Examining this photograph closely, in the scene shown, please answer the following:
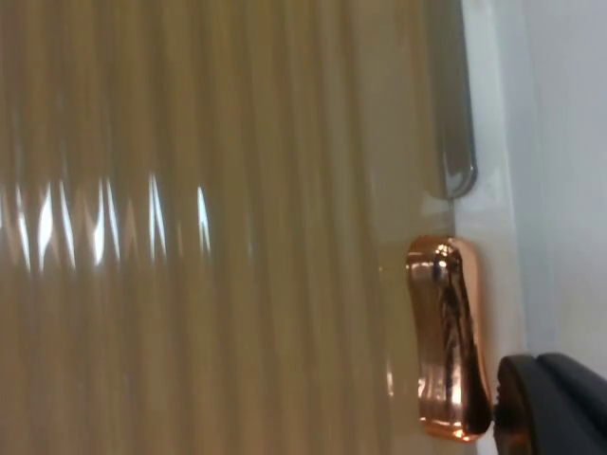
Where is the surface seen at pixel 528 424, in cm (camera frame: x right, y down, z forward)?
(3.6, 3.0, 9.6)

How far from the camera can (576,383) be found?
0.333 ft

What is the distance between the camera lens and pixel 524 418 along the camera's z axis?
10.0 cm

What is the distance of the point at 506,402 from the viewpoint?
0.373ft

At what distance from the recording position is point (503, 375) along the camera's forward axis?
0.381 ft

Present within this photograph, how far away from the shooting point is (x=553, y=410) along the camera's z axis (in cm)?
9.2

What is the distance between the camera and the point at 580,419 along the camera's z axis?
8.9 cm

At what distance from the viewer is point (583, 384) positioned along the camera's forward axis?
101mm

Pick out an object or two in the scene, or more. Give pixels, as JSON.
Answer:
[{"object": "lid", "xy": [191, 238]}, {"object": "shiny copper-coloured handle", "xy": [445, 336]}]

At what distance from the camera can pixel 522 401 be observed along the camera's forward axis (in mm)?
102
